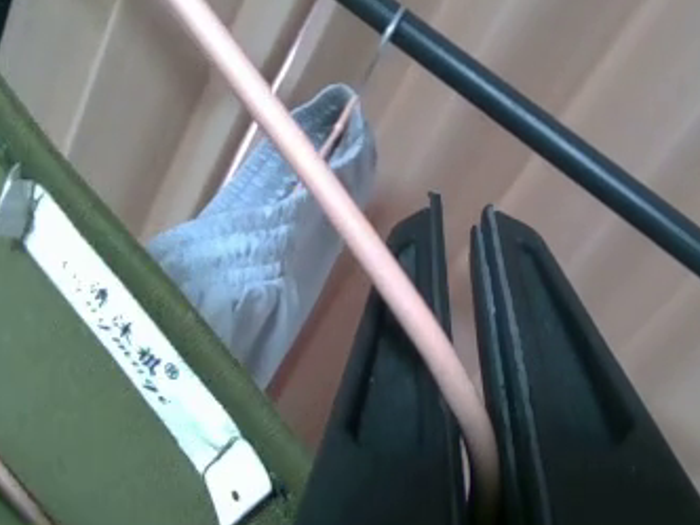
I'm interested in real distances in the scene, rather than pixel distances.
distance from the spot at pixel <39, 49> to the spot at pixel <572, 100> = 565 millimeters
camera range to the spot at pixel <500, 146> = 598 millimeters
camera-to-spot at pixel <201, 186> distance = 837 millimeters
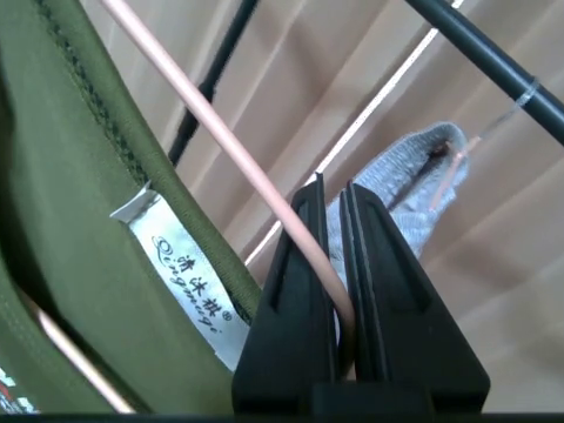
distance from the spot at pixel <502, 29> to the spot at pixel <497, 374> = 522 millimeters
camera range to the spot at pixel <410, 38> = 507 millimeters
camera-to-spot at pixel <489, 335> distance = 591 millimeters
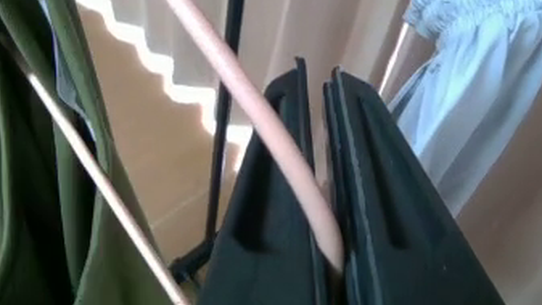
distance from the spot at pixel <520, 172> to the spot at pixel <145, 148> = 842 millimeters
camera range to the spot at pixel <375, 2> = 799 millimeters
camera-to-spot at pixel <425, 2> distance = 314 millimeters
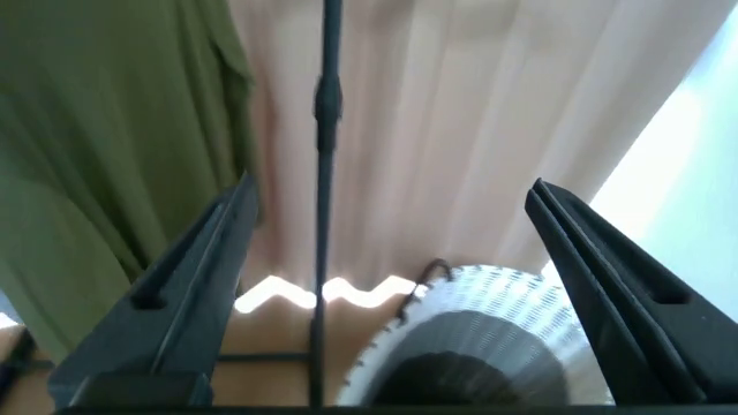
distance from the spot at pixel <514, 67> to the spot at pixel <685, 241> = 540 millimeters
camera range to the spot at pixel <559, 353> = 785 millimeters
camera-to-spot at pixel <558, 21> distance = 704 millimeters
